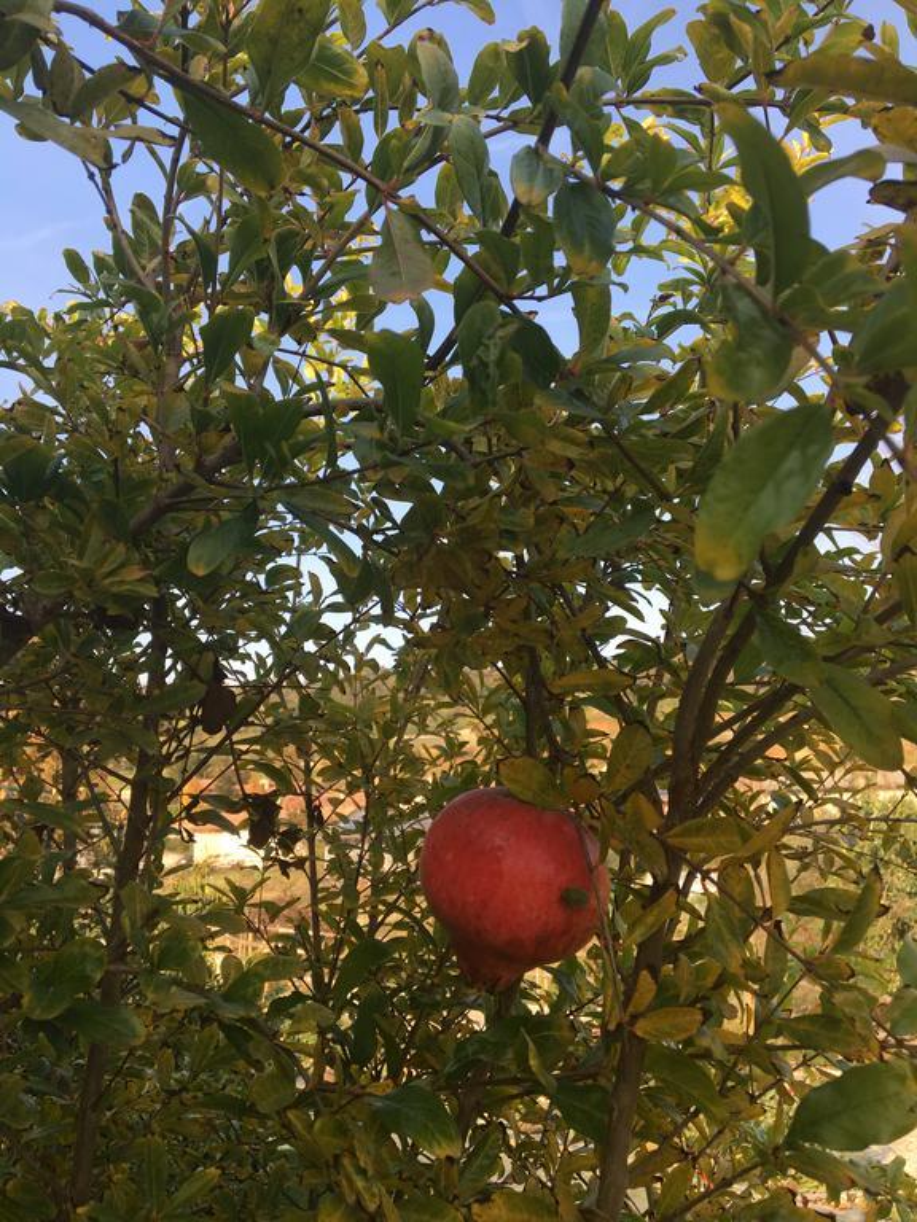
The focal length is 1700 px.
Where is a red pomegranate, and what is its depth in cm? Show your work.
Pixel: (511, 883)
Endpoints: (456, 799), (559, 958)
Size in the image = √((559 - 456)² + (958 - 799)²) = 189 px
True size ≈ 8.8 cm
Distance = focal length · true size / size in the image = 1700 · 8.8 / 189 = 79.2 cm
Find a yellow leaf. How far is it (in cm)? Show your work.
Pixel: (593, 681)
Endpoints: (551, 683), (632, 680)
Size in the image = √((632 - 551)² + (683 - 680)²) = 81 px
True size ≈ 3.7 cm
Distance = focal length · true size / size in the image = 1700 · 3.7 / 81 = 77.7 cm
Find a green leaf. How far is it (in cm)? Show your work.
Pixel: (771, 199)
Endpoints: (742, 107), (795, 282)
Size in the image = √((795 - 742)² + (282 - 107)²) = 183 px
True size ≈ 5.7 cm
Distance = focal length · true size / size in the image = 1700 · 5.7 / 183 = 53.0 cm
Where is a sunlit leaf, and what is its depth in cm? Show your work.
Pixel: (761, 487)
Endpoints: (702, 570), (820, 406)
Size in the image = √((820 - 702)² + (570 - 406)²) = 202 px
True size ≈ 6.2 cm
Distance = focal length · true size / size in the image = 1700 · 6.2 / 202 = 52.2 cm
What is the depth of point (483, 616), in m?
0.87
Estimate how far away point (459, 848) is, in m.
0.79
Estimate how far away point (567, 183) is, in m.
0.72
